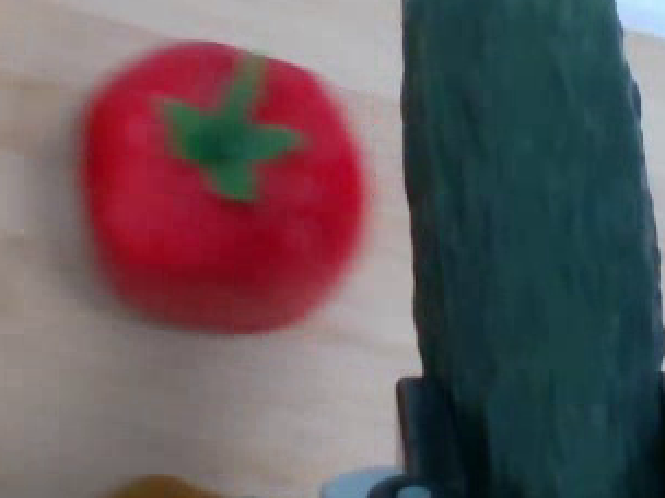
Prompt: How far away from the viewer does the cucumber located at x=534, y=212 sit? Reply in plain English.
Response: The camera's distance to the cucumber located at x=534, y=212 comes out to 17.8 centimeters.

Prompt: In terms of depth, which comes first from the camera: the surface at x=49, y=319 or the surface at x=202, y=160? Reply in plain English.
Response: Looking at the surface at x=49, y=319 and the surface at x=202, y=160, what sits nearer the lens is the surface at x=202, y=160.

Prompt: What's the depth of the surface at x=204, y=494 in this frame? Reply in plain English.
Response: The z-distance from the camera to the surface at x=204, y=494 is 33.1 centimeters.

Prompt: Report the depth value at the surface at x=316, y=477. Reply in plain English.
Response: The camera's distance to the surface at x=316, y=477 comes out to 36.3 centimeters.

Prompt: Estimate how far from the lens the surface at x=250, y=103 is. Reply in plain English.
Response: The distance between the lens and the surface at x=250, y=103 is 32.6 centimeters.

Prompt: how far between the surface at x=263, y=125 and the cucumber located at x=534, y=212
Reply in plain English.
Response: Straight-line distance, the surface at x=263, y=125 to the cucumber located at x=534, y=212: 15.6 centimeters.

